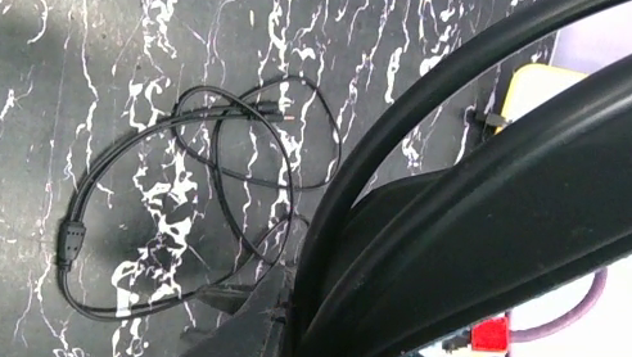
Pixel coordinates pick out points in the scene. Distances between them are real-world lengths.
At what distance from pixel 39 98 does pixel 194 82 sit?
10.9 centimetres

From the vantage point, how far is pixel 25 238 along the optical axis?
1.186 feet

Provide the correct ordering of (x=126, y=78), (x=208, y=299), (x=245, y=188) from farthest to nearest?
(x=245, y=188)
(x=208, y=299)
(x=126, y=78)

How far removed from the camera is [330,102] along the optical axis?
506 millimetres

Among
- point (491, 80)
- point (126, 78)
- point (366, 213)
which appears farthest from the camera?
point (491, 80)

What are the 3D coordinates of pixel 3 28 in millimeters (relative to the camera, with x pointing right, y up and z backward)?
(-184, 88, -331)

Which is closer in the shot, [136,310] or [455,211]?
[455,211]

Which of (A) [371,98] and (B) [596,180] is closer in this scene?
(B) [596,180]

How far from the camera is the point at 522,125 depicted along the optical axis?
82 millimetres

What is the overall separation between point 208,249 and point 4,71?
0.198 meters

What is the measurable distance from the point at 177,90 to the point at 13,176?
125 millimetres

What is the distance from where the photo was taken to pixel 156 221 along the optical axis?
41.9cm

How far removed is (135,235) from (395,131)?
0.343 m

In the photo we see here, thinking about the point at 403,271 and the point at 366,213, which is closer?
the point at 403,271

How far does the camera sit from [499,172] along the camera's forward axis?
81 millimetres

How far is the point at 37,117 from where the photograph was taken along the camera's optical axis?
13.89 inches

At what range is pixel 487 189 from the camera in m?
0.082

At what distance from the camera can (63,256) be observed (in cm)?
37.4

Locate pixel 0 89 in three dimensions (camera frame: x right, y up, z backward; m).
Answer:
(-0.189, 0.053, -0.336)

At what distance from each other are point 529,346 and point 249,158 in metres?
0.436

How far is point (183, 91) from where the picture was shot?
1.354 ft

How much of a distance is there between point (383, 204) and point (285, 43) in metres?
0.374

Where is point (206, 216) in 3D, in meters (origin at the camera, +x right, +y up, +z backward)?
(-0.088, -0.031, -0.447)
